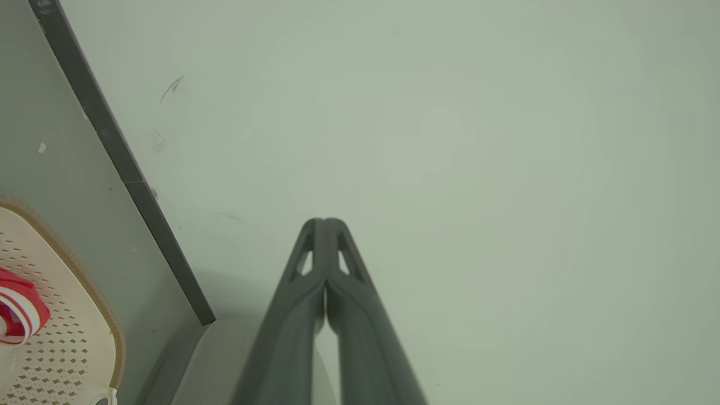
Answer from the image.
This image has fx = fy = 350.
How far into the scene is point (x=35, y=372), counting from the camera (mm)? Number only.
391
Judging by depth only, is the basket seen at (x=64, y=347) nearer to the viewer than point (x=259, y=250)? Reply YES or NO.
YES
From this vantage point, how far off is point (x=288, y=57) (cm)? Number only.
49.7
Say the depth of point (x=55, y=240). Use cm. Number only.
33.2
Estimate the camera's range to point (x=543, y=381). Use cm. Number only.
88.9
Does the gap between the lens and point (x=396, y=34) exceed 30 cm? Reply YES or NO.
YES
